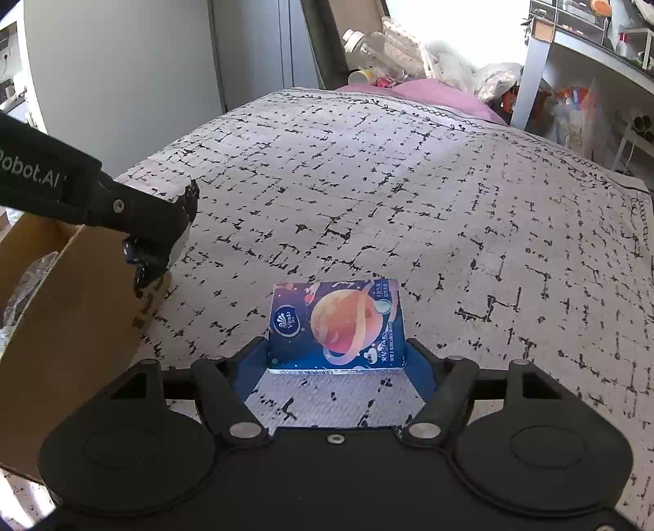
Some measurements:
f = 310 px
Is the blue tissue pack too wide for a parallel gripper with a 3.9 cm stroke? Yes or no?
Yes

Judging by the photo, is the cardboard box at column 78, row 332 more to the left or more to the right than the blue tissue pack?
Left

